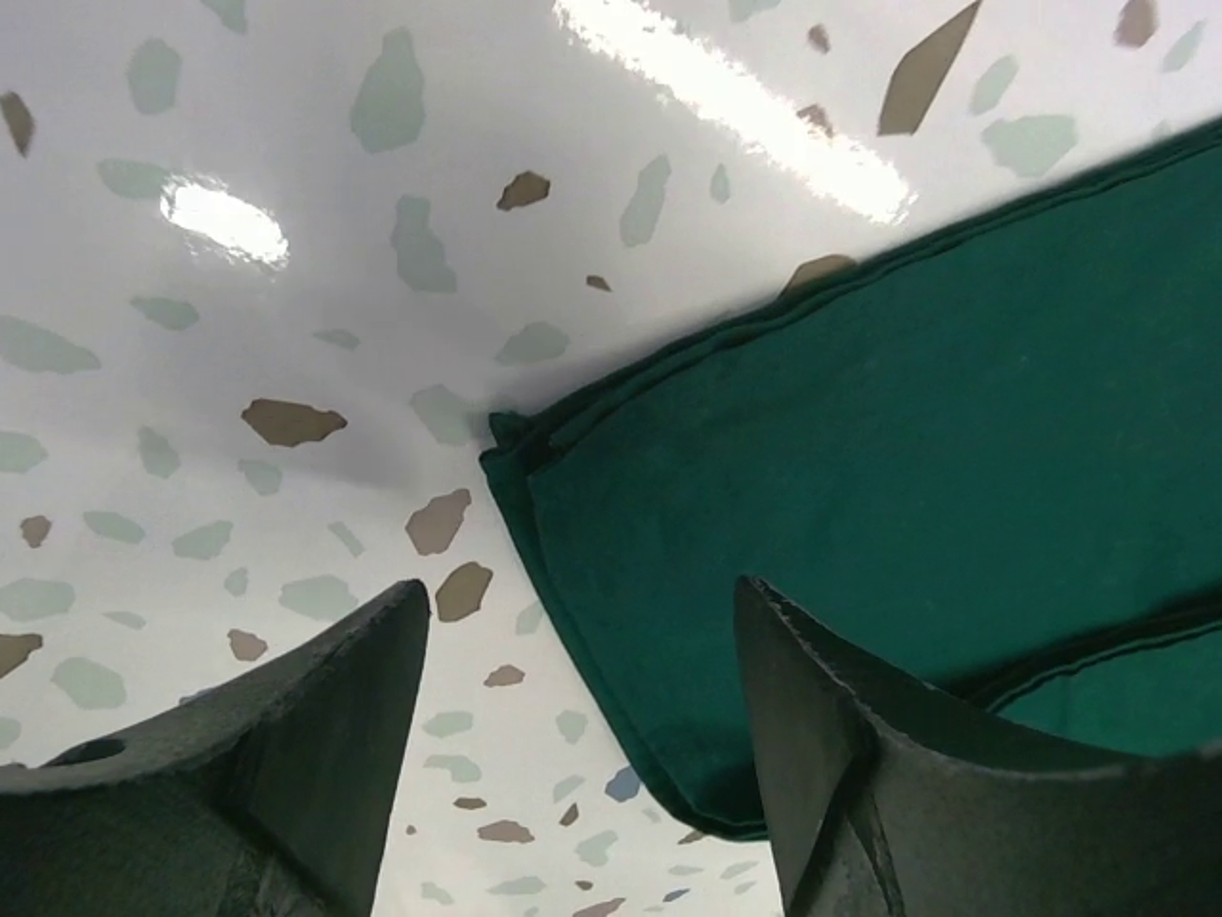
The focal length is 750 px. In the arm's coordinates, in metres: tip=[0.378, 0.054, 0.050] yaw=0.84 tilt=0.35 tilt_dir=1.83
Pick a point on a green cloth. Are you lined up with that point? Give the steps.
Green cloth: at (957, 444)
Spot straight below the gripper: (563, 510)
Gap right in the image ≈ 0.105 m
Gap up in the image ≈ 0.003 m
Image right, in the arm's axes = (cos(yaw), sin(yaw)) = (cos(0.84), sin(0.84)) = (0.667, 0.745)
Image up, in the arm's axes = (-sin(yaw), cos(yaw)) = (-0.745, 0.667)
Move = gap right × image right + gap up × image up = 0.105 × (0.667, 0.745) + 0.003 × (-0.745, 0.667) = (0.068, 0.080) m
Target = tip + move = (0.378, 0.054) + (0.068, 0.080) = (0.446, 0.134) m
Length of the move = √(0.068² + 0.080²) = 0.105 m
Lined up (within 0.02 m)? 0.105 ≥ 0.02, so no
